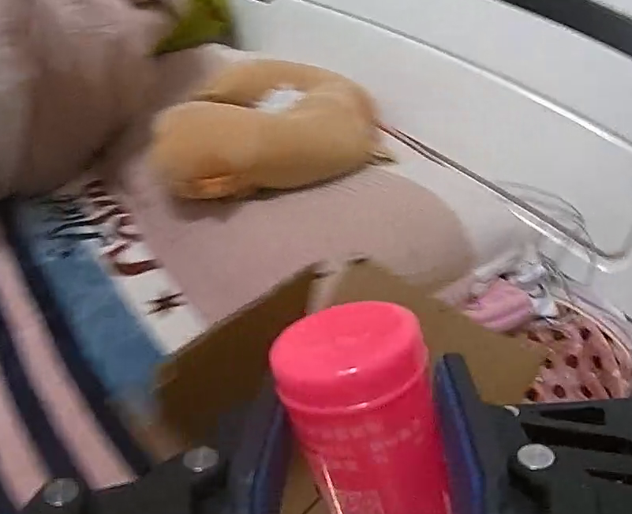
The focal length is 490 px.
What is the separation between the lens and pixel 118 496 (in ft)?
0.26

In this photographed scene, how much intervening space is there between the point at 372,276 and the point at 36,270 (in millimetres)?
391

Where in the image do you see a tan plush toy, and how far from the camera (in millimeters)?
(251, 132), 521 millimeters

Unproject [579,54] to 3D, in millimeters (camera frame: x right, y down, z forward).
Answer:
(356, -279, 551)

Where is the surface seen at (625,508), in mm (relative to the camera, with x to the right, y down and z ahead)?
(53, 46, 64)

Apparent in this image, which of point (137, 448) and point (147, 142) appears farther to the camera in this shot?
point (147, 142)

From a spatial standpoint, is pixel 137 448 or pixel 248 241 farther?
pixel 248 241

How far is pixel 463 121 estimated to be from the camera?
2.269 ft

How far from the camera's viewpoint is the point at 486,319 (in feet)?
1.67

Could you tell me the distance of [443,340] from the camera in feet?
1.00

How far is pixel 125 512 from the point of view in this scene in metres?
0.07

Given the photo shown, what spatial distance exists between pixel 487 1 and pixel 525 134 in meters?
0.21

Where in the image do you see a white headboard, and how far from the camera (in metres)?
[487, 23], 0.630 metres

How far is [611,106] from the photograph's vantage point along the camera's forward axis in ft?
1.77

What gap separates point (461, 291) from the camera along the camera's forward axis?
0.52 metres

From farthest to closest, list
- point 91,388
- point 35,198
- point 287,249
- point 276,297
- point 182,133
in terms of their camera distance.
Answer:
1. point 35,198
2. point 182,133
3. point 287,249
4. point 91,388
5. point 276,297

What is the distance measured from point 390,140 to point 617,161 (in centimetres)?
34.1

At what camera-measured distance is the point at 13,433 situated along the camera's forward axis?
32.5cm

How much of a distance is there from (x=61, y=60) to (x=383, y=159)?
43.3 centimetres
